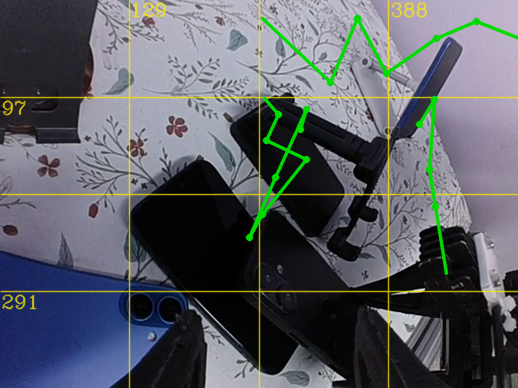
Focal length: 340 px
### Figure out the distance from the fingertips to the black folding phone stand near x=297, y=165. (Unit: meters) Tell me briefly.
About 0.196 meters from the black folding phone stand near x=297, y=165.

